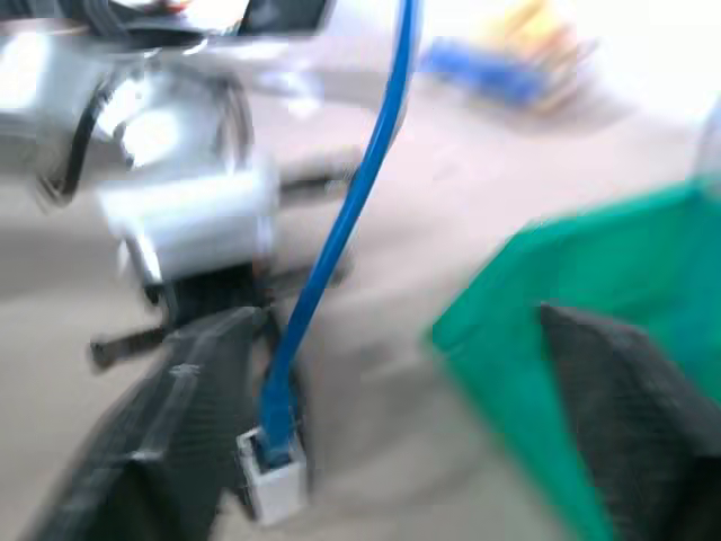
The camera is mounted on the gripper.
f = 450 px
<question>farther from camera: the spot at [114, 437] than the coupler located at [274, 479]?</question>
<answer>No.</answer>
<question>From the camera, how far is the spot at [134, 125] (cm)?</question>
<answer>It's about 19.6 cm away.</answer>
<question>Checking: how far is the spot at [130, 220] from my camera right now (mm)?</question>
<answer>135 mm or so.</answer>
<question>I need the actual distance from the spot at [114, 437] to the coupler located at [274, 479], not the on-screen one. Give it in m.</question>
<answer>Roughly 0.087 m.</answer>
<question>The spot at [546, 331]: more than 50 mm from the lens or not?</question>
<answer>Yes.</answer>
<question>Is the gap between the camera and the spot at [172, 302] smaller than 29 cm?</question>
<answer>Yes.</answer>
